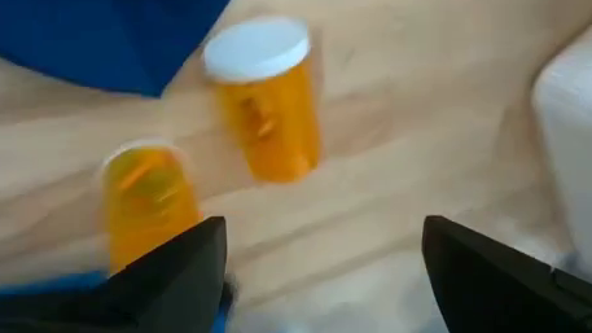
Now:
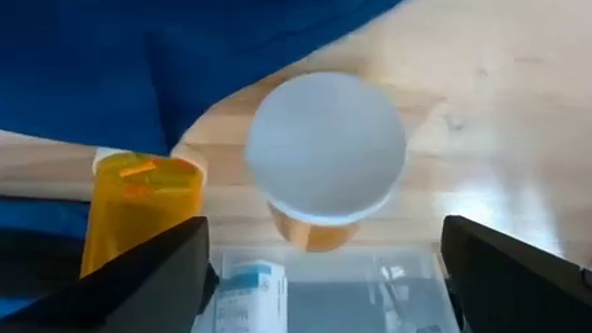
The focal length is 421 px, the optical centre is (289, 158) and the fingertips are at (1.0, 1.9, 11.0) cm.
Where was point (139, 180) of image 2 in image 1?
[140, 192]
